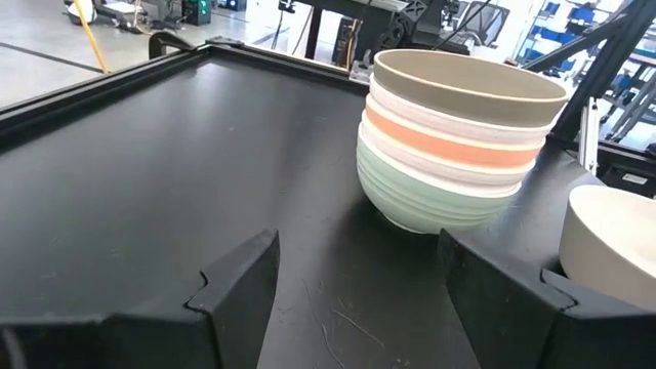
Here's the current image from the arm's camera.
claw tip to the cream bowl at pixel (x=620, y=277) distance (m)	0.244
